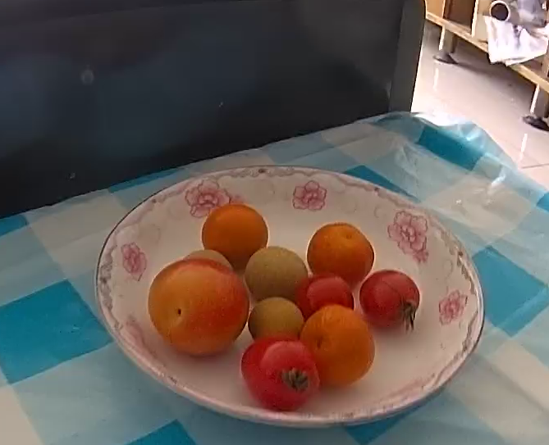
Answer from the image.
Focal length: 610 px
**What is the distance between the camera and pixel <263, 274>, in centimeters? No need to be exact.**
28

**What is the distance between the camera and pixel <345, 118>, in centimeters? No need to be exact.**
46

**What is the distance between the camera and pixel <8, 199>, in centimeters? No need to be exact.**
34

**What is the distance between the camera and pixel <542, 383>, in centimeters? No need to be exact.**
27

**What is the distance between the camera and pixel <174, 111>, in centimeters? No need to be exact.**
38

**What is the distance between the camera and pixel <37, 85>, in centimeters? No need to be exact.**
32

